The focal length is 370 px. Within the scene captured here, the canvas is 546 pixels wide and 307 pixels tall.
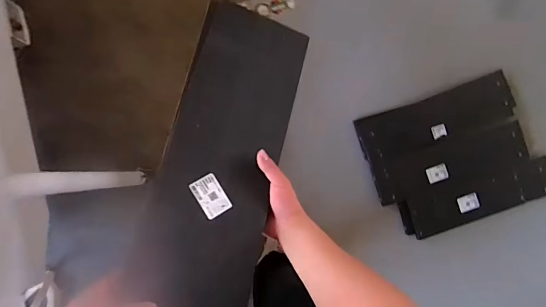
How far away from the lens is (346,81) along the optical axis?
4.448ft

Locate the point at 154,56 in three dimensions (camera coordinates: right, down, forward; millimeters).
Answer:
(-465, -389, 1498)

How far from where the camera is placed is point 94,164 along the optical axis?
146.6cm

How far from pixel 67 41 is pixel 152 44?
298 mm

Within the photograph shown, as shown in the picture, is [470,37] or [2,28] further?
[2,28]

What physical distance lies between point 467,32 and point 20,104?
1413 mm

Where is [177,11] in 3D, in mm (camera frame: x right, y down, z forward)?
(-375, -563, 1484)

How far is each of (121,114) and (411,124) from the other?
1.094 meters

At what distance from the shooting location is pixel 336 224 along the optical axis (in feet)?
4.411

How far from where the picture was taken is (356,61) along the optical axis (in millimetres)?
1326

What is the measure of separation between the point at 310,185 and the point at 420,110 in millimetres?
546

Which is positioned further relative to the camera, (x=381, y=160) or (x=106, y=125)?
(x=106, y=125)

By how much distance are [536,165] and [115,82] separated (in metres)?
1.504

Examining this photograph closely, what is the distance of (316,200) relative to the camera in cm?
140.9

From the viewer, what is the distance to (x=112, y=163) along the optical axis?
1.491 m

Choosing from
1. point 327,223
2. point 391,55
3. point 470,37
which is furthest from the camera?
point 327,223

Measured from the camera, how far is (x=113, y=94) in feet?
4.838

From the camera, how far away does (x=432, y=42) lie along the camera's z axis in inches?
43.04

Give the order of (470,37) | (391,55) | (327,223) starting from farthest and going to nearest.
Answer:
(327,223) → (391,55) → (470,37)

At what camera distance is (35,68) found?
144.0cm

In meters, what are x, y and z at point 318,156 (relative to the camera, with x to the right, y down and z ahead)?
(0.179, 0.010, 1.419)

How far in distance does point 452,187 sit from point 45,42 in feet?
5.025

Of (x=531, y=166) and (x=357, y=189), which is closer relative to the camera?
(x=531, y=166)
